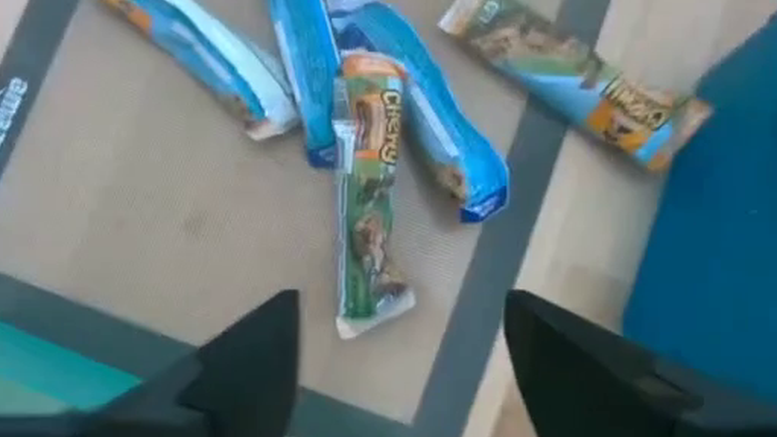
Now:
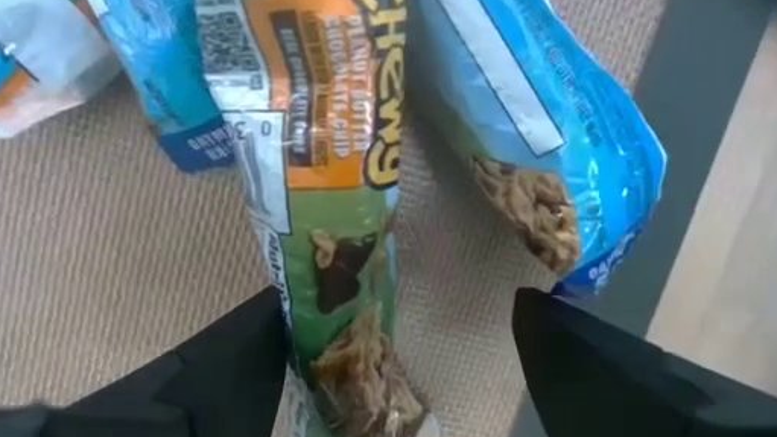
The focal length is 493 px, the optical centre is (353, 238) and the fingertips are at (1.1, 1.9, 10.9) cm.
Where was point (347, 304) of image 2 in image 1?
[368, 205]
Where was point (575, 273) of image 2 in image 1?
[467, 206]
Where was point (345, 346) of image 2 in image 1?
[367, 223]
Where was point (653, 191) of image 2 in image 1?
[501, 180]
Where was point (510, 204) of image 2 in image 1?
[443, 180]
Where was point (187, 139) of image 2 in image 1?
[319, 150]
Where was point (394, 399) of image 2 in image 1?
[387, 268]
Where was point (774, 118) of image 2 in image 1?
[573, 183]
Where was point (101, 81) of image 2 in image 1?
[290, 125]
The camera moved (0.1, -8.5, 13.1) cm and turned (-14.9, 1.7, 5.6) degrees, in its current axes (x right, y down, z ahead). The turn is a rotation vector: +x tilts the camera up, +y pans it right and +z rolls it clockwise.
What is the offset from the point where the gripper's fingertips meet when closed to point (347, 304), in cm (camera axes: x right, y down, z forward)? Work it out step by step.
In image 1: (368, 205)
Lens distortion: small
Corrected for the turn = (368, 205) rotated by (14.9, -1.7, -5.6) degrees = (344, 70)
Parallax in y = 70 - 304 = -234 px
Pixels from centre = 70 - 238 = -168 px
Depth = (focal length * move down - pixels from centre * move ahead) / parallax = (493 * (-8.5) - (-168) * 13.1) / (-234) = (-4190.5 - (-2200.8)) / (-234) = -1989.7 / (-234) = 8.5 cm
Right of the camera = (x - centre x) * depth / focal length = (347 - 353) * 8.5 / 493 = -0.1 cm
Down from the camera = (y - centre y) * depth / focal length = (304 - 238) * 8.5 / 493 = 1.1 cm
Offset = (right, down, depth) - fingertips = (-0.1, 1.1, 8.5) - (1.1, 1.9, 10.9) = (-1.2, -0.8, -2.4) cm
Would the fingertips close on that exact spot? maybe
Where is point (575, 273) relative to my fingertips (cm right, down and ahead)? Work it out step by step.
In image 1: (467, 206)
Lens distortion: small
Corrected for the turn = (467, 206) rotated by (14.9, -1.7, -5.6) degrees = (447, 62)
Parallax in y = 62 - 273 = -211 px
Pixels from centre = 62 - 238 = -176 px
Depth = (focal length * move down - pixels from centre * move ahead) / parallax = (493 * (-8.5) - (-176) * 13.1) / (-211) = (-4190.5 - (-2305.6)) / (-211) = -1884.9 / (-211) = 8.9 cm
Right of the camera = (x - centre x) * depth / focal length = (575 - 353) * 8.9 / 493 = 4.0 cm
Down from the camera = (y - centre y) * depth / focal length = (273 - 238) * 8.9 / 493 = 0.6 cm
Offset = (right, down, depth) - fingertips = (4.0, 0.6, 8.9) - (1.1, 1.9, 10.9) = (2.9, -1.3, -2.0) cm
Would the fingertips close on that exact spot? no
